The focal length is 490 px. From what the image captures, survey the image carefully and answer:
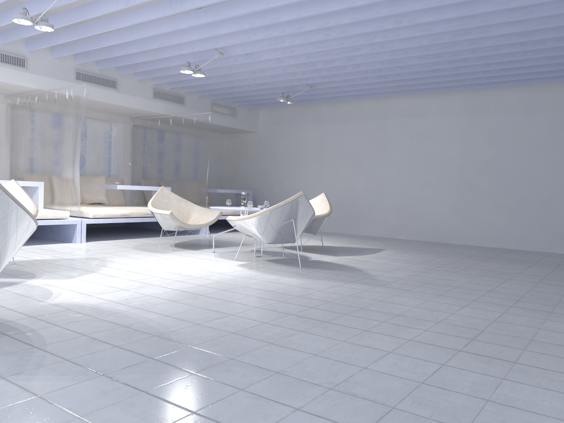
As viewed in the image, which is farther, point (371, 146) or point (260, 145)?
point (260, 145)

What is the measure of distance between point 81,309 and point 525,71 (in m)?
6.18

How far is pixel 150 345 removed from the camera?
7.51 ft

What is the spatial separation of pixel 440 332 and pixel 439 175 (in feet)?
19.7

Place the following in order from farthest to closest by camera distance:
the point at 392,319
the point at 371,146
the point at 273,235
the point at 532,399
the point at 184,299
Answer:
the point at 371,146, the point at 273,235, the point at 184,299, the point at 392,319, the point at 532,399

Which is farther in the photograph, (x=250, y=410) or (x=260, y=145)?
(x=260, y=145)

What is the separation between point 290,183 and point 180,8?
562cm

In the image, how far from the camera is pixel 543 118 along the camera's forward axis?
24.2ft

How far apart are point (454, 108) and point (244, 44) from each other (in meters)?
3.94

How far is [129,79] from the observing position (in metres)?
7.77

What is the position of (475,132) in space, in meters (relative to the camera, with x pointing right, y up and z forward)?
(3.15, 1.29, 7.94)

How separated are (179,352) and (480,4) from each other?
13.4ft

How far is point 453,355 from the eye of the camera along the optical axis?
231 centimetres

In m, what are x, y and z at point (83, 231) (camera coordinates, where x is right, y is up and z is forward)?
(-2.49, -0.25, 6.12)

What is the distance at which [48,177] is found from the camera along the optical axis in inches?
259

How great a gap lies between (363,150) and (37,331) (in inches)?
292

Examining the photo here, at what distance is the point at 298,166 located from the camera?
32.6 ft

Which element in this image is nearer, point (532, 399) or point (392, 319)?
point (532, 399)

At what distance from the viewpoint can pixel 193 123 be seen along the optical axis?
806 cm

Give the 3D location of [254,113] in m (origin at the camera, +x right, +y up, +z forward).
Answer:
(-0.59, 2.09, 10.36)

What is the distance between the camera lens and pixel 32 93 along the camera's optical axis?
6754mm

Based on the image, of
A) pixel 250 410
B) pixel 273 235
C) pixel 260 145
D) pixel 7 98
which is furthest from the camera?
pixel 260 145

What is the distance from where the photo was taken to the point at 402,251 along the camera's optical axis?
6.66 m
